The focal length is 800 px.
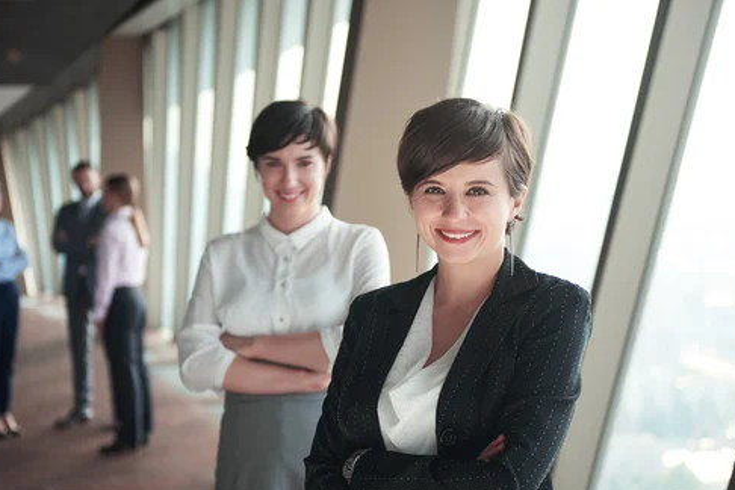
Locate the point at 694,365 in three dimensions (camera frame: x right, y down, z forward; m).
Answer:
(1.22, 0.45, 3.03)

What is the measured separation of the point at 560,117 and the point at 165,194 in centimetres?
736

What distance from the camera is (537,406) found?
53.3 inches

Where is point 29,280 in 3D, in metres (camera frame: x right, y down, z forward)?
(-8.43, 0.88, 19.66)

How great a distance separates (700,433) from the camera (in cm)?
299

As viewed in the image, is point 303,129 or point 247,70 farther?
point 247,70

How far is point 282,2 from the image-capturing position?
273 inches

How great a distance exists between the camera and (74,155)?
15.4m

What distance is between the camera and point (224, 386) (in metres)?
2.17

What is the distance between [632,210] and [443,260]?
1.79m

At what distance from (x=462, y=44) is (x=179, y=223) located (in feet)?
20.5

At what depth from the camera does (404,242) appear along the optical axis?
3.72 metres

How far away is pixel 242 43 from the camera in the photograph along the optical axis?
7.88 metres

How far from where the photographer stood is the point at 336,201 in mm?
3922

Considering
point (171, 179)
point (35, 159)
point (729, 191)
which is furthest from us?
point (35, 159)

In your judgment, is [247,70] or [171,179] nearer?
[247,70]

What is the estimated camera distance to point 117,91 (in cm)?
1047

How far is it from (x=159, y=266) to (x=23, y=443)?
470 cm

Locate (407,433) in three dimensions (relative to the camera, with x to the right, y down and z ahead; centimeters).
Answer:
(7, 35, 148)

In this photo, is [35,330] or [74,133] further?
[74,133]

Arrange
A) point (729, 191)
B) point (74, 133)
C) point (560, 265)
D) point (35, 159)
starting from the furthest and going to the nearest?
point (35, 159)
point (74, 133)
point (560, 265)
point (729, 191)

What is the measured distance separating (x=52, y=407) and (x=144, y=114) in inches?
187

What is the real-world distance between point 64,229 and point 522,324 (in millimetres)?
5743
